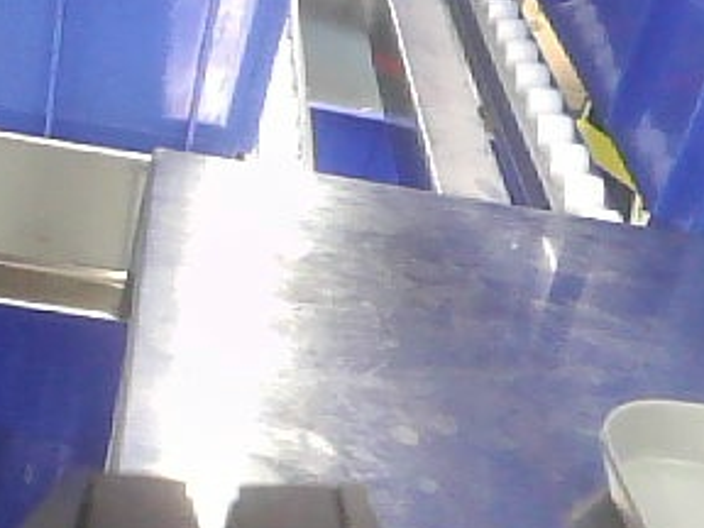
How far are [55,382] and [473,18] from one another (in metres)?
0.620

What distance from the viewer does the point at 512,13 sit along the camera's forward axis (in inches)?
32.11

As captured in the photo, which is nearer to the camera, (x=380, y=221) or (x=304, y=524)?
(x=304, y=524)

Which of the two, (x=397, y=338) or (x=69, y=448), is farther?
(x=69, y=448)

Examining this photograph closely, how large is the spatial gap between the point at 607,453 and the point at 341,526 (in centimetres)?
27.9

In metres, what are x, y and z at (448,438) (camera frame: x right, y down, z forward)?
(0.031, 0.056, 0.396)

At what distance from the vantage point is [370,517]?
4.30 inches

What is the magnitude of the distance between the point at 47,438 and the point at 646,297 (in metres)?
0.873

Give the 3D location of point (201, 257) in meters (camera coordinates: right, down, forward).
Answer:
(-0.058, -0.003, 0.466)

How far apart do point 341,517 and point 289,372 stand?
30.2 centimetres

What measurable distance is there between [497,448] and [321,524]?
0.298 metres

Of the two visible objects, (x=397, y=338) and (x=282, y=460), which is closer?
(x=282, y=460)

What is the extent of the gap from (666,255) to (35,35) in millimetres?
297

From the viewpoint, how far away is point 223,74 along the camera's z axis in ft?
1.793

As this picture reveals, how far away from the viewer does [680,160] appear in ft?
1.962

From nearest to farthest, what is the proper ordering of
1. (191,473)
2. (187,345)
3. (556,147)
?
(191,473), (187,345), (556,147)

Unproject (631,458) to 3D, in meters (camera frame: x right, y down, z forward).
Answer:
(0.087, 0.061, 0.398)

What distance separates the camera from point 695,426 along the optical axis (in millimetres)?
404

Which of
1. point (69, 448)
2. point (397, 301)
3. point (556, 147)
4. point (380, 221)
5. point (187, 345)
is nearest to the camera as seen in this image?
point (187, 345)

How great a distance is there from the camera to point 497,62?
2.505 feet

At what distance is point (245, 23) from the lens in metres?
0.531

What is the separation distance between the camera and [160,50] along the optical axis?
0.535m

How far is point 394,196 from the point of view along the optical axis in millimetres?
566
